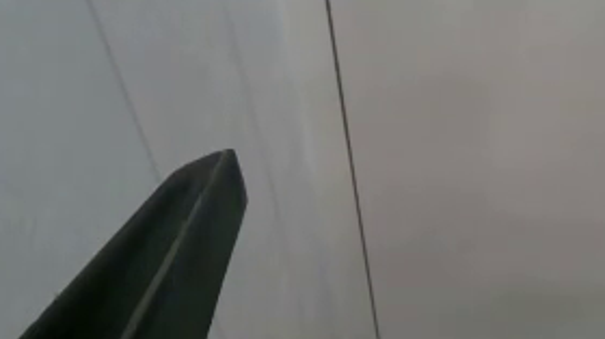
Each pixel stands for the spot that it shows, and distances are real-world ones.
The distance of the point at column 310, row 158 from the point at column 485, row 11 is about 0.178 m.
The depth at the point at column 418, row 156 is 0.530 m.
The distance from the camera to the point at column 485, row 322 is 0.662 m.
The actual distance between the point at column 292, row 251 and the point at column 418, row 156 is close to 0.119 m.
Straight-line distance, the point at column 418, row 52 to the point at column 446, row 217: 0.161 m.
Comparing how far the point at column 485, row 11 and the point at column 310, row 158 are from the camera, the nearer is the point at column 485, row 11.
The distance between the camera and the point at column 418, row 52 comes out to 0.470 m.
